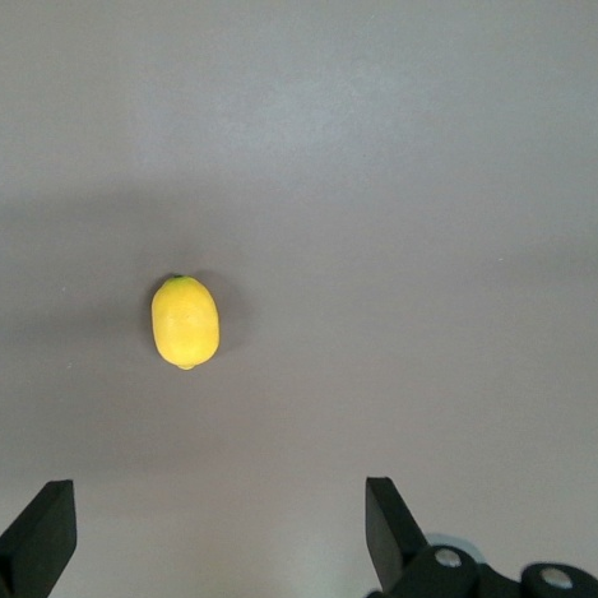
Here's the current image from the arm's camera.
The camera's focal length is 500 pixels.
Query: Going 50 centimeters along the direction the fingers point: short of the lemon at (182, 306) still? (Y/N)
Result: N
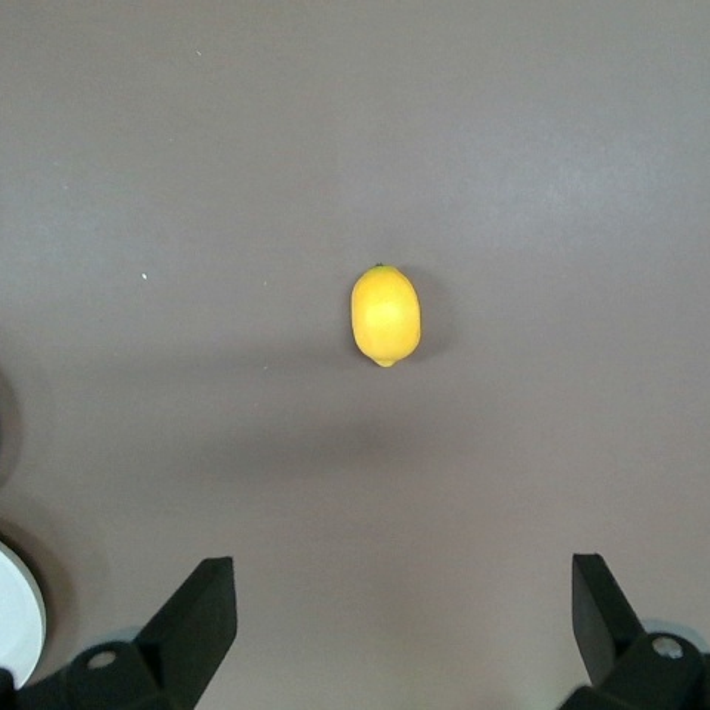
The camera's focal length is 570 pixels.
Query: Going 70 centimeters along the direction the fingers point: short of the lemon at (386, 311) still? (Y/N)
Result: N
